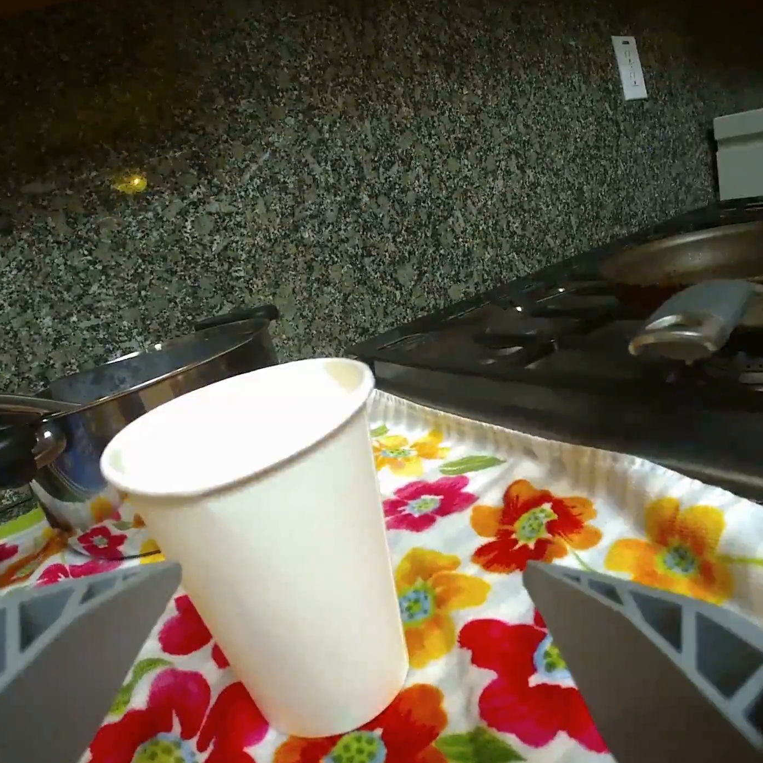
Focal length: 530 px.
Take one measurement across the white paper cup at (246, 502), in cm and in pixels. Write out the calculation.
Physical size ≈ 12.2 cm
Opposite edges: (231, 377), (274, 728)
Size in the image = √((274 - 231)² + (728 - 377)²) = 354 px
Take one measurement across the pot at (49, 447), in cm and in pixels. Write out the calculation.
Physical size ≈ 9.3 cm
Opposite edges: (52, 382), (85, 529)
Size in the image = √((85 - 52)² + (529 - 382)²) = 151 px
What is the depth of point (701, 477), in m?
0.23
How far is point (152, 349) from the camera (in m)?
0.34
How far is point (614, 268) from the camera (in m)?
0.39
